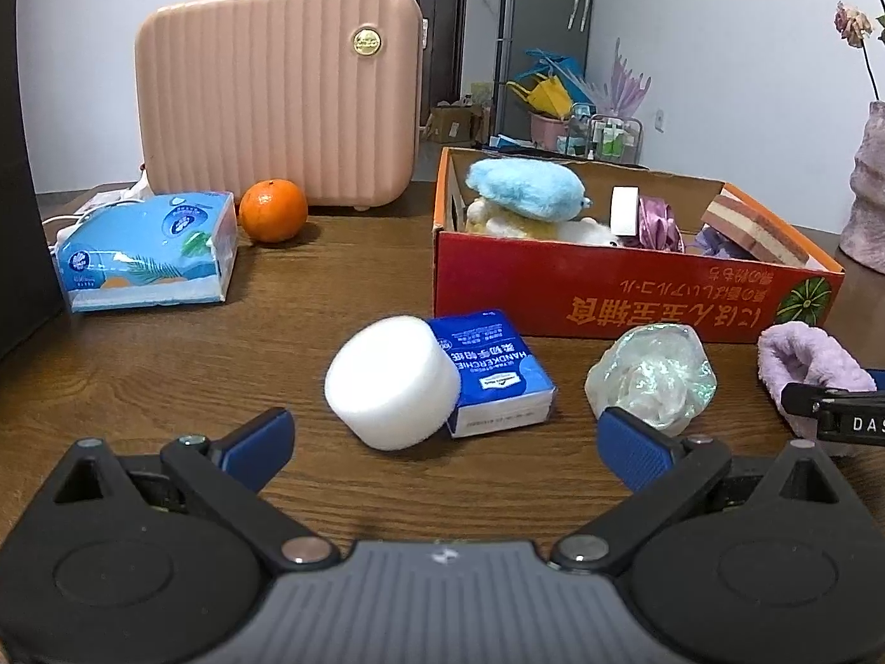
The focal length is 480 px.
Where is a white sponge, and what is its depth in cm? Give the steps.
Location: (391, 381)
Opposite edges: (341, 420), (442, 350)
Apparent size = √((442 - 341)² + (420 - 350)²) = 123 px
True size ≈ 5.6 cm
Distance from the camera = focal length × true size / apparent size = 480 × 5.6 / 123 = 21.9 cm
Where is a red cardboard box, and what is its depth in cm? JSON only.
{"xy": [553, 289], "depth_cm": 29.0}
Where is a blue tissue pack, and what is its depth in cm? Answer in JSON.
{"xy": [507, 390], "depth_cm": 22.7}
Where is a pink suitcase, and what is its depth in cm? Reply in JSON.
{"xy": [275, 77], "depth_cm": 39.8}
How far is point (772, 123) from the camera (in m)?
1.001
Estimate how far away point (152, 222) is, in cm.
30.7
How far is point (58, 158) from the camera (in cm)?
241.7
